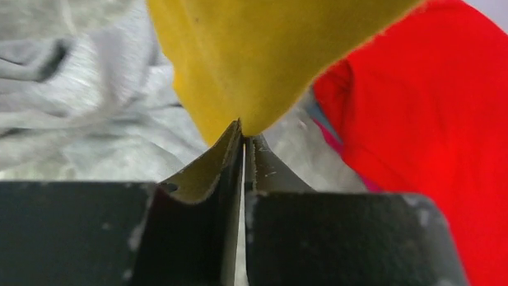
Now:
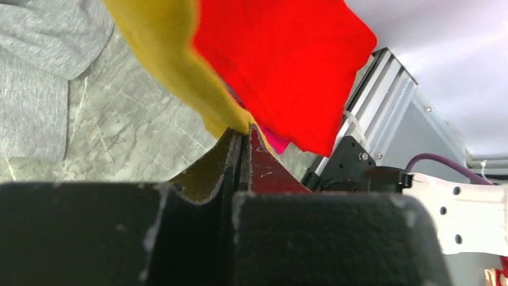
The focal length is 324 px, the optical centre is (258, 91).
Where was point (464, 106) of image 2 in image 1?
out of view
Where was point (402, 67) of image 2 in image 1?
out of view
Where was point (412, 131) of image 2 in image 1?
out of view
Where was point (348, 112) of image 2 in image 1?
out of view
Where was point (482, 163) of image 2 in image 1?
out of view
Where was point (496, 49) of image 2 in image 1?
out of view
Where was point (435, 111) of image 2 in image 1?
out of view
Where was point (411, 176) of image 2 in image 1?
out of view
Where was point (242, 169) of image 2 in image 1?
on the gripper
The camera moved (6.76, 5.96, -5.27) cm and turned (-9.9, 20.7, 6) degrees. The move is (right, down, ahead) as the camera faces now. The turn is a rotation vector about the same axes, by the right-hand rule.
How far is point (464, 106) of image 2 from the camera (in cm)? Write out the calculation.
In image 1: out of view, so can't triangulate
Depth by eye: about 56.0 cm
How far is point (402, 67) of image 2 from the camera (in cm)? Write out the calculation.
In image 1: out of view, so can't triangulate
Depth by eye: about 57.3 cm
